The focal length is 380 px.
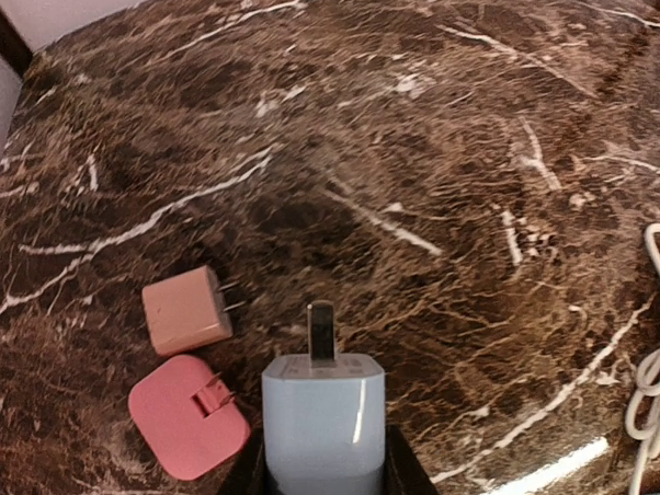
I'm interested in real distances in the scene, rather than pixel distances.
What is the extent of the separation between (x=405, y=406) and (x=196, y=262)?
0.16m

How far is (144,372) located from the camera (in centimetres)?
20.8

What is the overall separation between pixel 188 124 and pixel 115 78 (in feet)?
0.39

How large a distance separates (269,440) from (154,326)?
0.476 ft

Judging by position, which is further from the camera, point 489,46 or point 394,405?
point 489,46

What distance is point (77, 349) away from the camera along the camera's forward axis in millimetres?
213

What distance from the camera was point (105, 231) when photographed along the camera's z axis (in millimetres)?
242

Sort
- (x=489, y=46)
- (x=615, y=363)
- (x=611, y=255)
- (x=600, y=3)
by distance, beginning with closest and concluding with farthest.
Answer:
(x=615, y=363)
(x=611, y=255)
(x=489, y=46)
(x=600, y=3)

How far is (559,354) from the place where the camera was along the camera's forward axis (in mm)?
204

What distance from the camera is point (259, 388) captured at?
204mm

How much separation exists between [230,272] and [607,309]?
0.848 ft

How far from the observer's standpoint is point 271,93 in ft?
0.91

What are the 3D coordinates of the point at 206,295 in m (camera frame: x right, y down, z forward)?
(-0.067, 0.026, 0.197)

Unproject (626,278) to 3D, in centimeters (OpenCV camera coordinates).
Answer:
(22.0, 2.3, 21.8)

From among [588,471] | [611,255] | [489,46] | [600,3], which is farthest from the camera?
[600,3]

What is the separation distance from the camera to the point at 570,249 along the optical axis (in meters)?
0.23

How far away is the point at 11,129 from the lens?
289 millimetres

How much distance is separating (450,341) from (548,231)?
10.7cm

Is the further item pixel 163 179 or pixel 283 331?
pixel 163 179

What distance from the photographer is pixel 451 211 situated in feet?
0.78

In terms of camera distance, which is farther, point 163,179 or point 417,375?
point 163,179

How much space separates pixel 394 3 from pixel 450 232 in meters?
0.25

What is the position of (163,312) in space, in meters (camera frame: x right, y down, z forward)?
(-0.092, 0.036, 0.194)
